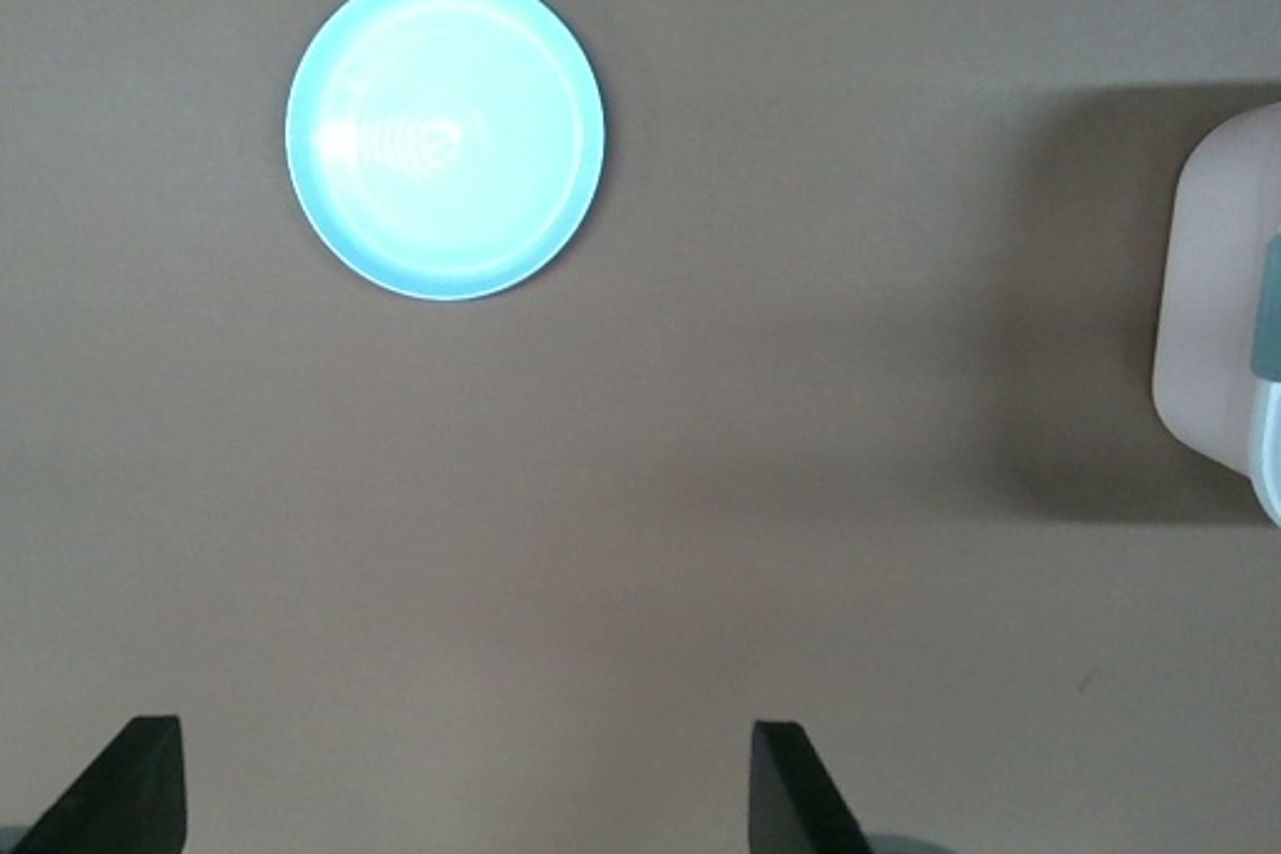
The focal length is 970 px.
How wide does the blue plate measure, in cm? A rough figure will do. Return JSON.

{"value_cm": 18}

